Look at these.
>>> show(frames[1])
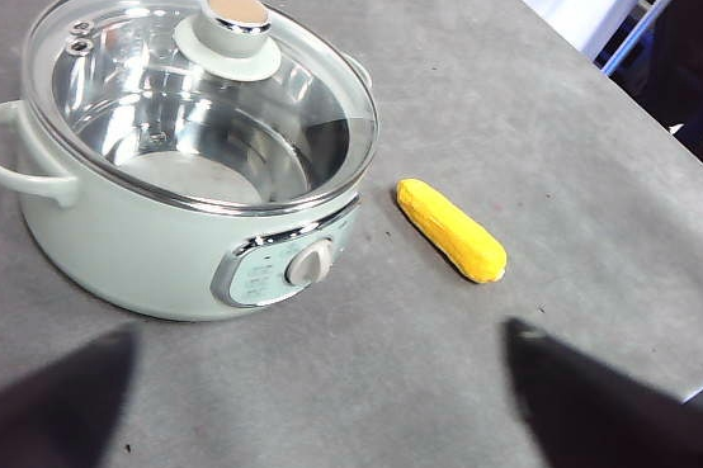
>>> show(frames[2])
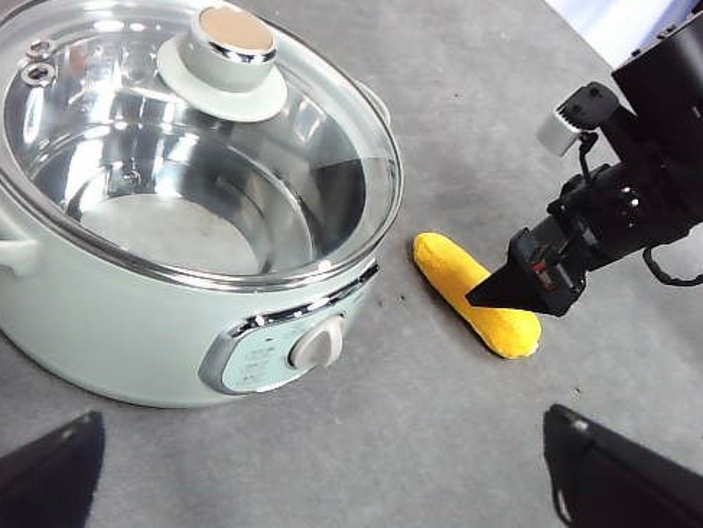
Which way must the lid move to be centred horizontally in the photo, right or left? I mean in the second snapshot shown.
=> Right
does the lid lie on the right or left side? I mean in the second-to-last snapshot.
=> Left
